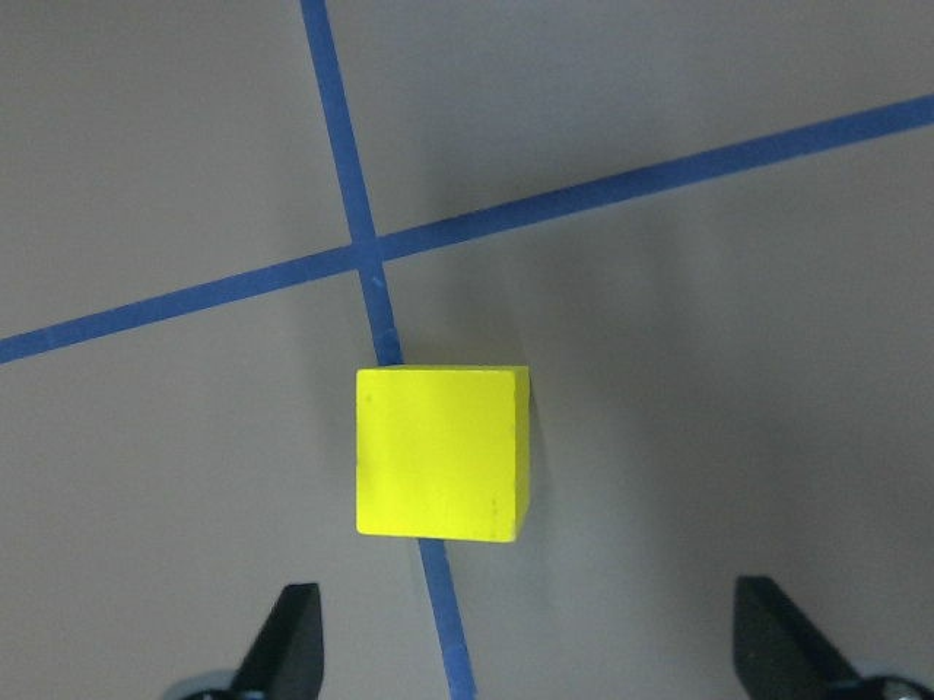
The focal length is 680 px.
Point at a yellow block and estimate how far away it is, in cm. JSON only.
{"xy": [442, 430], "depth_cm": 20.4}
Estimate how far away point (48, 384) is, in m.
0.28
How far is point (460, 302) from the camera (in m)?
0.25
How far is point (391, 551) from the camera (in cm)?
25.8
